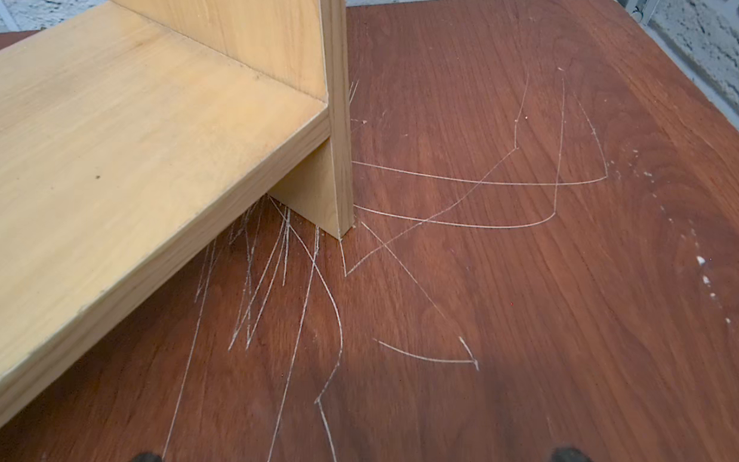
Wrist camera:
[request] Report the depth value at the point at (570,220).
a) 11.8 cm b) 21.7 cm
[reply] b
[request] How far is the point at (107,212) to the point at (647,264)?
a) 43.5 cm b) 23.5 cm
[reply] b
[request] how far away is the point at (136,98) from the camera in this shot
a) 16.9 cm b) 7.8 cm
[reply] a
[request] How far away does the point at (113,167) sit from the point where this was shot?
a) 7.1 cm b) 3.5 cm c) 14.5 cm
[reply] c
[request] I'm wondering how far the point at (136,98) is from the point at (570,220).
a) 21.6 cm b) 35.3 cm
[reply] a
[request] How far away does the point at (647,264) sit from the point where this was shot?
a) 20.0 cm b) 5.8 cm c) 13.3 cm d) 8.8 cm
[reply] a
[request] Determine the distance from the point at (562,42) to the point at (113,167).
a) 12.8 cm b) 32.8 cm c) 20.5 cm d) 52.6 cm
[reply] b
